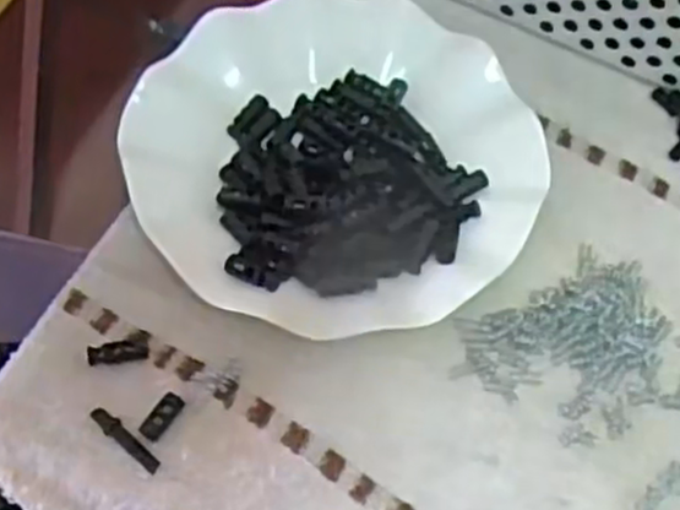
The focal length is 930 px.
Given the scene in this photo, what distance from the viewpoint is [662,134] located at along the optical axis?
0.468 m

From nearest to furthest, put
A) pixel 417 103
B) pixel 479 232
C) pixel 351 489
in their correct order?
pixel 351 489
pixel 479 232
pixel 417 103

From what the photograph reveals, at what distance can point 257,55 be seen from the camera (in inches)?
17.99

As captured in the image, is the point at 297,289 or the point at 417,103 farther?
the point at 417,103

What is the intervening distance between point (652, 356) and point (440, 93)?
0.527 feet

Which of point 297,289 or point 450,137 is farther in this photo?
point 450,137

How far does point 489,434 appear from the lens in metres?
0.386

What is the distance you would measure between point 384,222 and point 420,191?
26 mm

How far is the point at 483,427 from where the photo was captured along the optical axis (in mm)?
387

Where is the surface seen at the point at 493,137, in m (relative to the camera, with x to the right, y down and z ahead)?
(0.072, -0.055, 0.439)

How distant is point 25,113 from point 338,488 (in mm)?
562

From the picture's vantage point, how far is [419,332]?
40.3cm

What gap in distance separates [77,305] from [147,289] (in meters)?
0.030

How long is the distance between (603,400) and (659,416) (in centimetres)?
2.5

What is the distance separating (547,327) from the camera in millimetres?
406

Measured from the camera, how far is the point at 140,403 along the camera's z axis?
376 mm

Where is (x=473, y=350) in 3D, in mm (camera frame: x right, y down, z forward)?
(58, 41, 402)

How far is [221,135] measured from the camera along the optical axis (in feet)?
1.436

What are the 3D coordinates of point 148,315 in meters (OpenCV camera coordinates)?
(-0.082, 0.026, 0.400)

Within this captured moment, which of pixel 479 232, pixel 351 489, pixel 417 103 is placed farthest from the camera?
pixel 417 103

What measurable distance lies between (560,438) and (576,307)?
5.9 cm

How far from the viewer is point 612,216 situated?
1.449ft

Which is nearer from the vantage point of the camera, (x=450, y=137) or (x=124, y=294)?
(x=124, y=294)
